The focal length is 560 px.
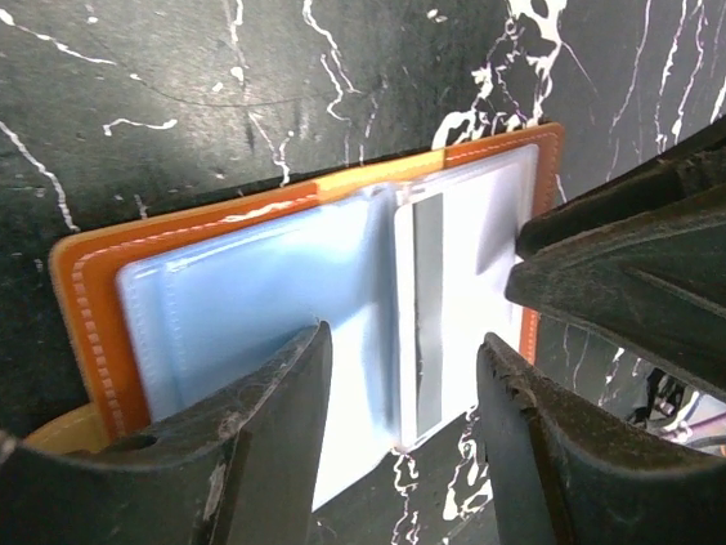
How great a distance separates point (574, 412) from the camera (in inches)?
3.38

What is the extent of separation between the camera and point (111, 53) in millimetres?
102

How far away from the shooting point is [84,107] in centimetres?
10.3

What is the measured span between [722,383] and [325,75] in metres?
0.131

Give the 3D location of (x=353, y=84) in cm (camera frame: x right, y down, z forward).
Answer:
(-0.2, -4.5, 13.4)

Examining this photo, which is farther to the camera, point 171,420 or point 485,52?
point 485,52

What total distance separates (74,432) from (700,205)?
0.154m

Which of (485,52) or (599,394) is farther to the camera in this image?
(599,394)

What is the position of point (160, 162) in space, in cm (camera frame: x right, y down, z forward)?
(-4.0, -2.2, 11.5)

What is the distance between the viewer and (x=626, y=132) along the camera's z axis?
0.219 metres

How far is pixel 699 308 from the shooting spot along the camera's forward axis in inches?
5.62

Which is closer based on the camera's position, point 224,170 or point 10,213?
point 10,213

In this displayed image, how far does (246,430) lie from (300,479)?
3.7 centimetres

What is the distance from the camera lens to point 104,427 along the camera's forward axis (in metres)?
0.128

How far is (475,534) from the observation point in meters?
0.301

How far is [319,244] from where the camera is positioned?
5.68 inches

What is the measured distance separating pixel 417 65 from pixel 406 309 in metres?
0.070

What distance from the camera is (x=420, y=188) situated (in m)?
0.156

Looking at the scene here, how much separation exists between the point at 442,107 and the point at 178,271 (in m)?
0.083

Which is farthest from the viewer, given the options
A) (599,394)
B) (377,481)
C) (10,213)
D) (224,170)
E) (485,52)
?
(599,394)

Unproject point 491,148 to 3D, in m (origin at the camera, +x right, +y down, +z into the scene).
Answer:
(0.041, -0.039, 0.172)

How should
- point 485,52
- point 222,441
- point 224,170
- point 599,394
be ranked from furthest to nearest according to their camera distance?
point 599,394, point 485,52, point 224,170, point 222,441
